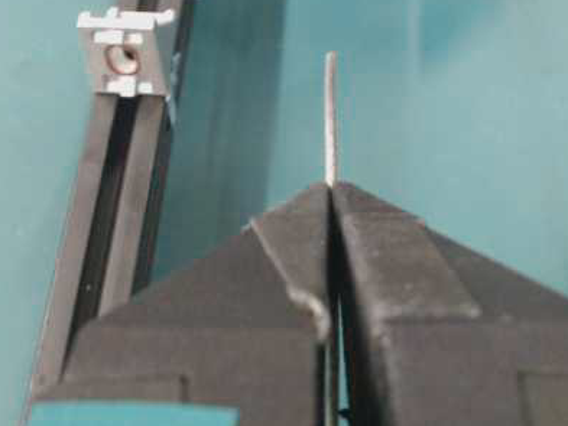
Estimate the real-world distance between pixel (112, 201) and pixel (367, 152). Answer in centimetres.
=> approximately 8.7cm
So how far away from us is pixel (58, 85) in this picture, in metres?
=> approximately 0.302m
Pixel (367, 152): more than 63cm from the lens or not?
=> no
